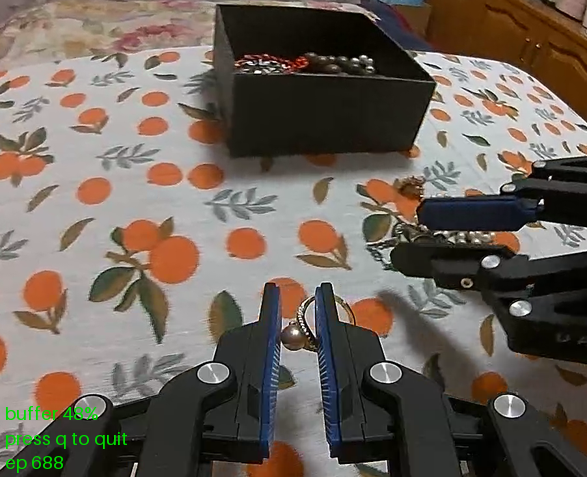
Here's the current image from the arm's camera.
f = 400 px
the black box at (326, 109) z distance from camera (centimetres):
22.3
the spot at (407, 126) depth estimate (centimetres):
24.9
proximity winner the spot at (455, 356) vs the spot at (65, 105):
spot at (455, 356)
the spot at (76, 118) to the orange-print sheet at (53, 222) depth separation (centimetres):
6.0
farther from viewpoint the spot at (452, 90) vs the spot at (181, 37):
spot at (181, 37)
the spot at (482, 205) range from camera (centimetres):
17.4
